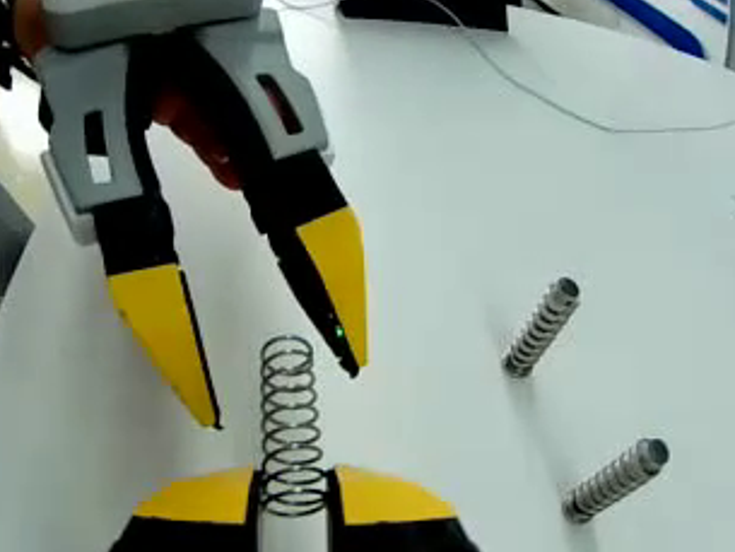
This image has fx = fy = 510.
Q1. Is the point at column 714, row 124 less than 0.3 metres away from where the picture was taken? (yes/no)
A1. no

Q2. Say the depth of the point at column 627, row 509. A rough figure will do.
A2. approx. 0.19 metres

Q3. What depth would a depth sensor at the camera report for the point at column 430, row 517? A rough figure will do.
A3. approx. 0.08 metres

